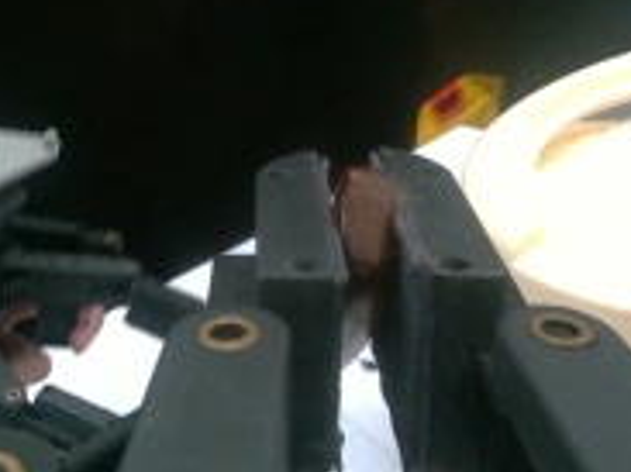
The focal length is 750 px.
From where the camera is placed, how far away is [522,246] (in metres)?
0.222

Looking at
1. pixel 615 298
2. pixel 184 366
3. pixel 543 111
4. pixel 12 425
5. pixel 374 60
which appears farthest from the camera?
pixel 374 60

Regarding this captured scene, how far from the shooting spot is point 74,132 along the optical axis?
1176mm

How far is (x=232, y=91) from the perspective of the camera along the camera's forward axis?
1.305m

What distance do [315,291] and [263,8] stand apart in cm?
127.7

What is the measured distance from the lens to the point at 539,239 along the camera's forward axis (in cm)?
22.2

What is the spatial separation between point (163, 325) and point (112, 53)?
36.59 inches

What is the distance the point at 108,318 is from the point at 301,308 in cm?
51.0

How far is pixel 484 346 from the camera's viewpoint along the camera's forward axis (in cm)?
8.1

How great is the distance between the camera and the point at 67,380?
0.508 m

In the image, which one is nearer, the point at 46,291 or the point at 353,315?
the point at 353,315

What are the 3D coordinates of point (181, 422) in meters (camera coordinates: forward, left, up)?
(0.060, 0.011, -0.015)

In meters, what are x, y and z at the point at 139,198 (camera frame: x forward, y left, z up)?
(1.275, 0.303, 0.066)

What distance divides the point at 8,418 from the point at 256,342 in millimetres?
222

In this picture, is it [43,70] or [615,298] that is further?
[43,70]

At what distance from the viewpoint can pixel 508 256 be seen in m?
0.223

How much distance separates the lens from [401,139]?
1547 millimetres

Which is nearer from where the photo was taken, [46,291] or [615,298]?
[615,298]

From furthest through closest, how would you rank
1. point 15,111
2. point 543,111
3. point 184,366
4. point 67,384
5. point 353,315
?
1. point 15,111
2. point 67,384
3. point 543,111
4. point 353,315
5. point 184,366

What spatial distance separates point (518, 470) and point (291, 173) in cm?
5.2

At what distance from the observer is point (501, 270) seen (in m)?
0.079

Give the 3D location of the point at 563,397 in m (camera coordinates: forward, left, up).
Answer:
(0.064, -0.020, -0.013)
